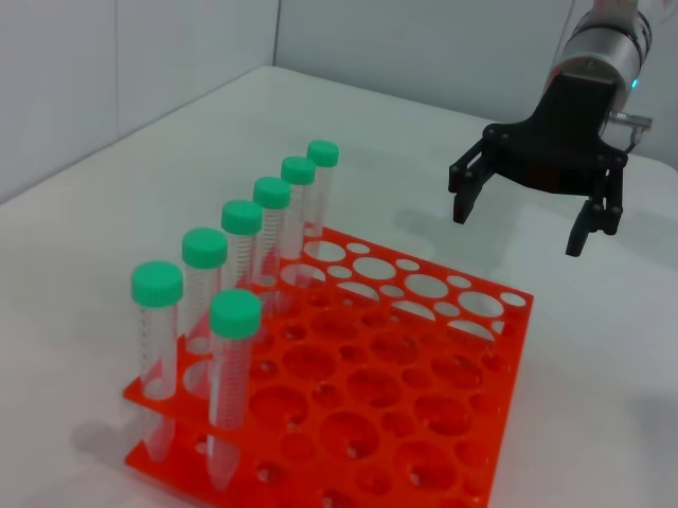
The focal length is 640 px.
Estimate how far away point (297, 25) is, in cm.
90.2
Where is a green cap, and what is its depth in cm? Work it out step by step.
Pixel: (156, 279)
Edges: (131, 284), (182, 284)
Size in pixels = 182 - 131 = 51 px
Actual size ≈ 2.0 cm
Depth = focal length · actual size / size in pixels = 640 · 2.0 / 51 = 25.1 cm
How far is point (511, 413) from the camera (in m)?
0.41
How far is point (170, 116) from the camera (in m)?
0.71
